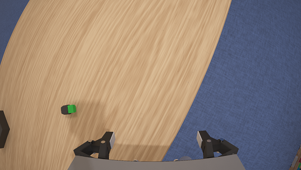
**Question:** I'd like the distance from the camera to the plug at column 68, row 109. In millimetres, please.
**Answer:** The camera is 230 millimetres from the plug at column 68, row 109.

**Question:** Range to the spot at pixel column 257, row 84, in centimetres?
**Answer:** Approximately 80.3 centimetres.

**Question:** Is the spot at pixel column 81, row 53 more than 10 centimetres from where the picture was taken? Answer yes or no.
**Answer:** Yes

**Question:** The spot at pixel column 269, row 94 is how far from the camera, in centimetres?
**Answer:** Around 77.7 centimetres.

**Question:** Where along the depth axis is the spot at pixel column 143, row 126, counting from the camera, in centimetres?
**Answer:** That's 21.3 centimetres.

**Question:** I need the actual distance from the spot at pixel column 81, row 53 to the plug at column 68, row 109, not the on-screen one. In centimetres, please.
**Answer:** I get 10.3 centimetres.

